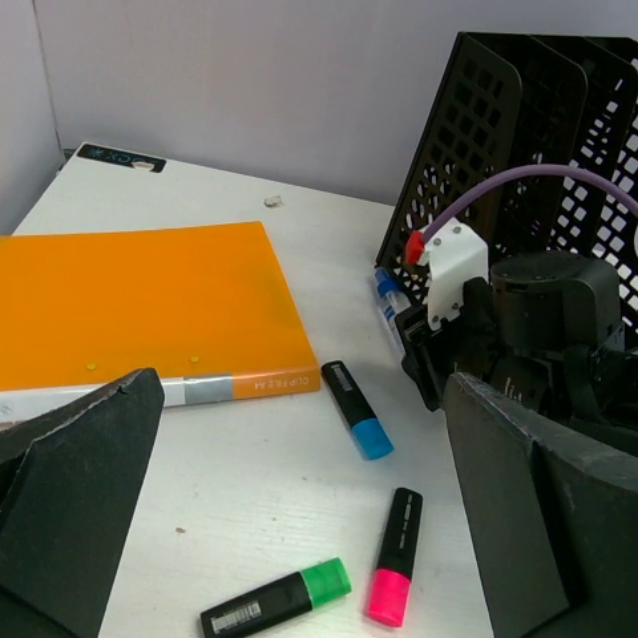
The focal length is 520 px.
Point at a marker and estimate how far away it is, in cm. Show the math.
Position in the image: (358, 412)
Opposite edges: (329, 363), (381, 456)
Size in pixels = sqrt((381 - 329)**2 + (456 - 363)**2) = 107 px
Real size ~ 10.3 cm
Distance = focal length * real size / size in pixels = 520 * 10.3 / 107 = 50.1 cm
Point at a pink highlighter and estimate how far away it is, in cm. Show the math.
Position in the image: (392, 577)
Opposite edges: (378, 553), (414, 560)
Size in pixels = sqrt((414 - 378)**2 + (560 - 553)**2) = 37 px
Real size ~ 2.7 cm
Distance = focal length * real size / size in pixels = 520 * 2.7 / 37 = 37.9 cm
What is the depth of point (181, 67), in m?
0.628
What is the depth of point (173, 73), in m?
0.633
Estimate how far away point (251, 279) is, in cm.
56.1
